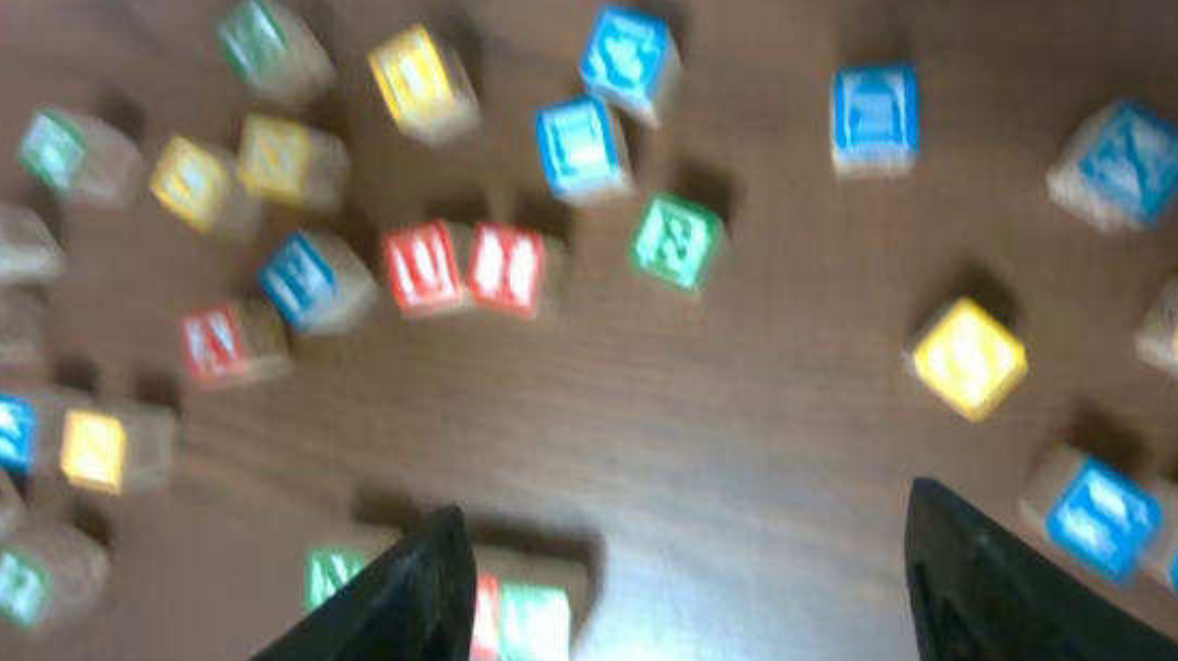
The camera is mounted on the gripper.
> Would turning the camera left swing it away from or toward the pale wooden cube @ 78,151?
toward
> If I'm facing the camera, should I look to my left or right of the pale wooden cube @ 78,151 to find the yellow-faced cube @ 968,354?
left
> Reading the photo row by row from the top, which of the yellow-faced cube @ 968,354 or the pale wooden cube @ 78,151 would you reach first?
the pale wooden cube
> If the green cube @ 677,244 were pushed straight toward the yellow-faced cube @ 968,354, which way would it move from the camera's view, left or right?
right
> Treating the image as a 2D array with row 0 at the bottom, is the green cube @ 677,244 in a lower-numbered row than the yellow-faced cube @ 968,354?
no
